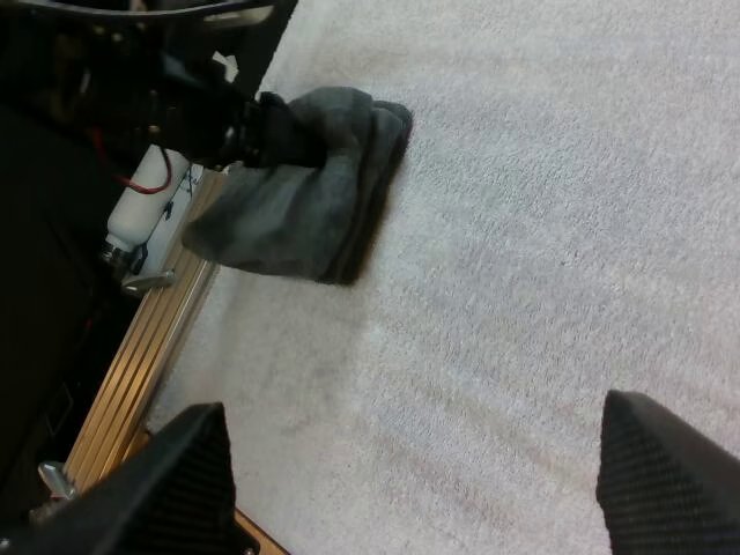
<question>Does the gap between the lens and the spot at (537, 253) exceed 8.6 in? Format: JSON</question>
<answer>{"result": true}</answer>
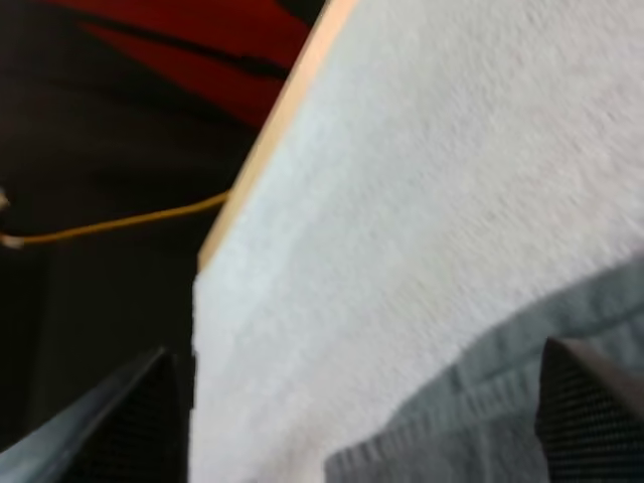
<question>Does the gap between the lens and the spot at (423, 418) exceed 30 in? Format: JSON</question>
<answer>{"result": false}</answer>
